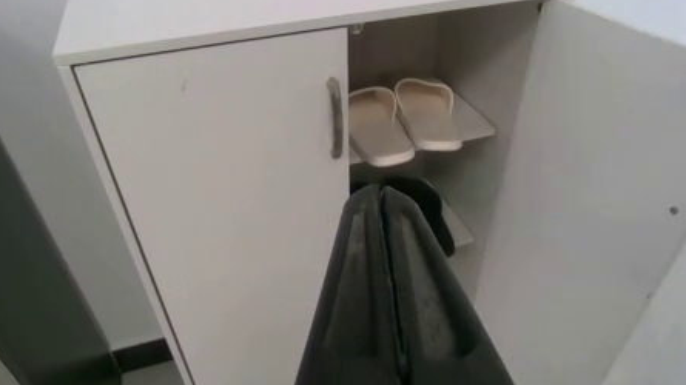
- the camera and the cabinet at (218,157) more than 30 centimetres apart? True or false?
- True.
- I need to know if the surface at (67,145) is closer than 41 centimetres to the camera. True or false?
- False.
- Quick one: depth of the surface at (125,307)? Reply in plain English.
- It's roughly 97.3 centimetres from the lens.
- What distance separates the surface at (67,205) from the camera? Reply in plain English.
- It's roughly 80.7 centimetres from the lens.
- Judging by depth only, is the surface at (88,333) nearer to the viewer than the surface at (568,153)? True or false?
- False.
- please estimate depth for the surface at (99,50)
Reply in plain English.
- About 42.3 centimetres from the camera.
